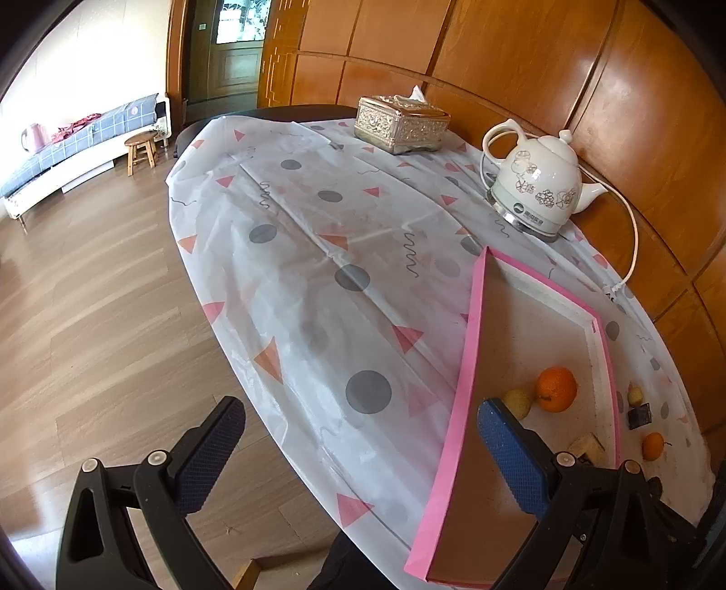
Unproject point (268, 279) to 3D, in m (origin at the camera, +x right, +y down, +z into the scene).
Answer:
(-0.078, -0.030, 0.223)

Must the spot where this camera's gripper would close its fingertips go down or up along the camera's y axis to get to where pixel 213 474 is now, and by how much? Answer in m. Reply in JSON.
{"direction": "down", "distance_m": 0.019}

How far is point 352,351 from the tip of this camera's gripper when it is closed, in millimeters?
68

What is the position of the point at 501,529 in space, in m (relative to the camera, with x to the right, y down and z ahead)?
(0.096, 0.147, 0.132)

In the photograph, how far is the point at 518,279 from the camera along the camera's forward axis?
27.7 centimetres

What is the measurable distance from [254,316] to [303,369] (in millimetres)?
63

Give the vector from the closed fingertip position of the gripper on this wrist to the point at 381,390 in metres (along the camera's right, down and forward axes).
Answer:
(0.014, 0.015, 0.053)

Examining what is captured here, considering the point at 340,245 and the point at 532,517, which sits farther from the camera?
the point at 340,245

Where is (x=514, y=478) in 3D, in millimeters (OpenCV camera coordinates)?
(50, 53, 70)

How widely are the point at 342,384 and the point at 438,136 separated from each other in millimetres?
545

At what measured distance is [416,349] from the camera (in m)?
0.208

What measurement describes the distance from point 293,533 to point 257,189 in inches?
26.88

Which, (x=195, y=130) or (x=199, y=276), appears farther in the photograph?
(x=195, y=130)

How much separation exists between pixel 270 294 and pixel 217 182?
0.208 metres

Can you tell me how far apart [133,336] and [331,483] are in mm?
841

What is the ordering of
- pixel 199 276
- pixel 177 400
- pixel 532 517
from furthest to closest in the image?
pixel 177 400 → pixel 199 276 → pixel 532 517

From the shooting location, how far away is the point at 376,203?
0.328 meters

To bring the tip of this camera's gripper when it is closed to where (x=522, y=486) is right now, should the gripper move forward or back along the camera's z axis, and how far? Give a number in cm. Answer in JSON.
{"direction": "back", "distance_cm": 6.6}

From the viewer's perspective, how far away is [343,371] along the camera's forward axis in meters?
0.188

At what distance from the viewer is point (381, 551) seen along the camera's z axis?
0.136 meters

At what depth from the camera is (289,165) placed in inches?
13.85

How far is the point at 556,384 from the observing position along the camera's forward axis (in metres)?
0.176

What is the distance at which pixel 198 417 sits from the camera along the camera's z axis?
23.13 inches

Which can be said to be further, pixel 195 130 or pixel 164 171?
pixel 164 171

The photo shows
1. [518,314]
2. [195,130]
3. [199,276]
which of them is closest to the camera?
[199,276]

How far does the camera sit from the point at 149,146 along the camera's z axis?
1090 mm

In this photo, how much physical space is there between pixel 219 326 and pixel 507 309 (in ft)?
0.893
